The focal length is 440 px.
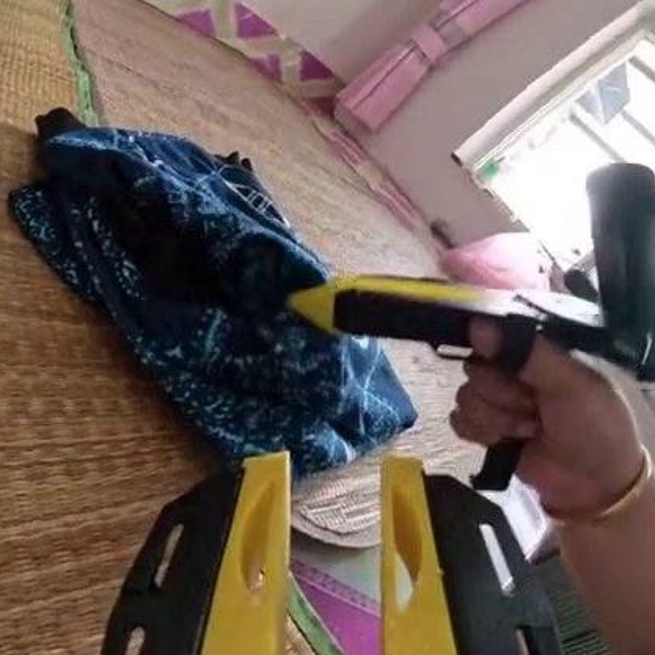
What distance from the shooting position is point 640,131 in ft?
6.49

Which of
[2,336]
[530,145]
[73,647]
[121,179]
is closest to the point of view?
[73,647]

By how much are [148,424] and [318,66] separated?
2842 millimetres

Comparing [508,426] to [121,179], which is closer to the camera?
[508,426]

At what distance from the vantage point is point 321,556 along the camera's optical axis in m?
0.31

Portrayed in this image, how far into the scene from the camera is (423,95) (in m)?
2.51

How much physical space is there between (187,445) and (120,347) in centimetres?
9.0

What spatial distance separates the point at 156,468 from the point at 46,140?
1.215ft

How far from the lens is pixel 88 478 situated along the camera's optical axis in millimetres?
218

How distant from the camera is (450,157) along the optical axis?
7.823ft

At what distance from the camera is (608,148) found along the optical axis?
208.4 centimetres

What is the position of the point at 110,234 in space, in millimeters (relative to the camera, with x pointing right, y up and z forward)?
(-167, 80, 332)

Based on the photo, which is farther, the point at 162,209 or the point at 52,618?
the point at 162,209

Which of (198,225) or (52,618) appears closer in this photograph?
(52,618)

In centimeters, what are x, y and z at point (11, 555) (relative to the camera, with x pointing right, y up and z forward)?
(-14.9, -9.4, 15.7)

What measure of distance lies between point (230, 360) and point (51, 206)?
0.22 m

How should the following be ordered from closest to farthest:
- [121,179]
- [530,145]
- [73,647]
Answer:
[73,647], [121,179], [530,145]

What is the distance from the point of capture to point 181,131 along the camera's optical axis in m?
0.72

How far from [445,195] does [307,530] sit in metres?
2.33

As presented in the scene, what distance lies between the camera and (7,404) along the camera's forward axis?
21.5cm

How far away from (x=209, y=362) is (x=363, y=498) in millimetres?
185

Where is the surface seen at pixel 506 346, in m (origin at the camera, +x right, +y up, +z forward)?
(0.094, -0.007, 0.227)

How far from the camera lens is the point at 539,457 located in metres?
0.25
